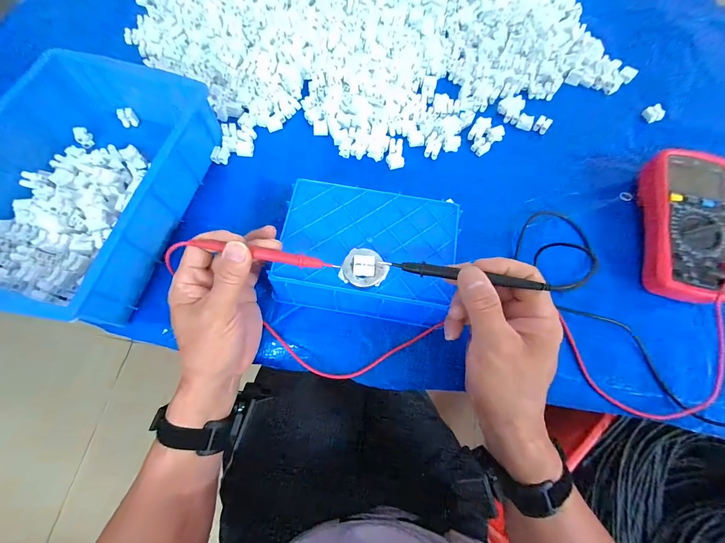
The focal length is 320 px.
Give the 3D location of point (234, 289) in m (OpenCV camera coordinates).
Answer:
(-0.110, 0.016, 0.278)

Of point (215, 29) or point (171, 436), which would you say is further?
point (215, 29)

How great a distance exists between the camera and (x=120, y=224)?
301 mm

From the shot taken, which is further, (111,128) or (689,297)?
(111,128)

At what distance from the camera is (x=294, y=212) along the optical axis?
13.27 inches

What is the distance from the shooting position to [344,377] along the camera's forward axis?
13.34 inches

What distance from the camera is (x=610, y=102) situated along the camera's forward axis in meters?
0.496

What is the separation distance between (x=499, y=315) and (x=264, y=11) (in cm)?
55.8

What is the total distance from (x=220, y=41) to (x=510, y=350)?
22.58 inches

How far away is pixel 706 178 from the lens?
1.284ft

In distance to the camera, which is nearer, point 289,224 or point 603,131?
point 289,224

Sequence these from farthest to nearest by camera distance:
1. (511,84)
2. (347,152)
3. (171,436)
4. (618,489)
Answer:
(618,489) → (511,84) → (347,152) → (171,436)

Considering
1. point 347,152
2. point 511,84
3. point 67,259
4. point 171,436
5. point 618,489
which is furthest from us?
point 618,489

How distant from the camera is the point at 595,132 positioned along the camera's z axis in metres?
0.469

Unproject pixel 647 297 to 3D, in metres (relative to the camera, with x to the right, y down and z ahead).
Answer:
(0.326, 0.029, 0.368)

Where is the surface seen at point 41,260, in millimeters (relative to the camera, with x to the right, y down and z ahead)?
(-343, -11, 344)

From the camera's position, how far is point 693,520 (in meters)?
0.696

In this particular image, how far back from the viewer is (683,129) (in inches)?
18.43

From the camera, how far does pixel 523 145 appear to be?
1.505ft

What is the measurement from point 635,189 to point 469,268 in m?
0.329

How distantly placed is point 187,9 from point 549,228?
0.625m

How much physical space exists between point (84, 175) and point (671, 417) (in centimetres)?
69.9

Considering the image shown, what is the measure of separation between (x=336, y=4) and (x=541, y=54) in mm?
329
